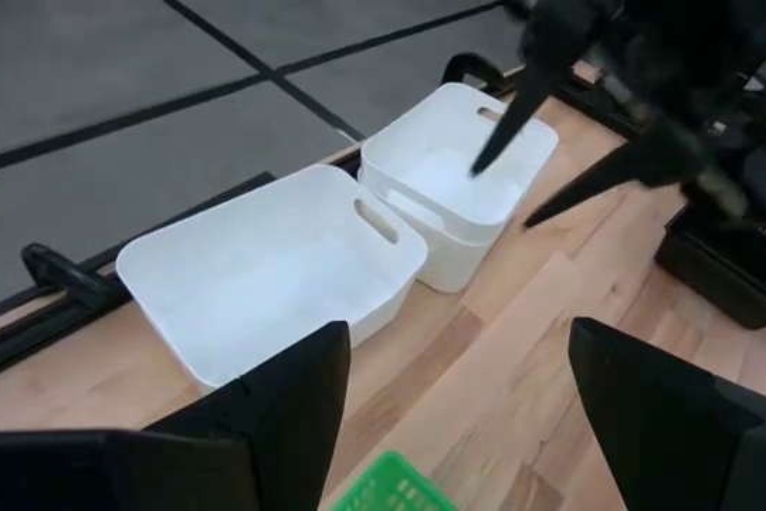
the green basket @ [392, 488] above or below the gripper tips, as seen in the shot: Below.
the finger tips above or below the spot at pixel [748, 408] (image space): Above.
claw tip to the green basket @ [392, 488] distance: 22.3 cm.
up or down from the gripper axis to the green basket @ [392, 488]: Down.
